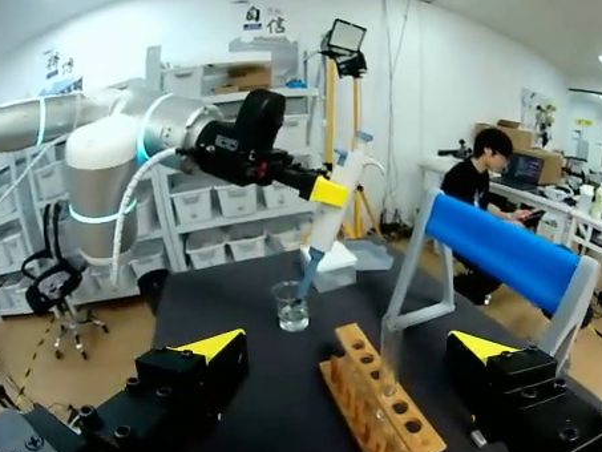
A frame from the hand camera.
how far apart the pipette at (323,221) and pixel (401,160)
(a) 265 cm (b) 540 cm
a

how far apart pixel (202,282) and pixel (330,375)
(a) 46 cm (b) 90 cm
a

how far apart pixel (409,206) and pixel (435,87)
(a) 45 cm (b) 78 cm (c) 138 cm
c

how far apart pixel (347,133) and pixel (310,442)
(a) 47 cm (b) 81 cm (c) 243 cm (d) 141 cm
c

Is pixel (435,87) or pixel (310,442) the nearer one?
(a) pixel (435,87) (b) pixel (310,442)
b

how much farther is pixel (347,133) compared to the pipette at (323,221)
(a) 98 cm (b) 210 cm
b

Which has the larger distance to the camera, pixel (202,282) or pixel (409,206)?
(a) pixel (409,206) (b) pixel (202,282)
a

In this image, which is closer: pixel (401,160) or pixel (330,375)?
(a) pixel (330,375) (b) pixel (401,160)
a

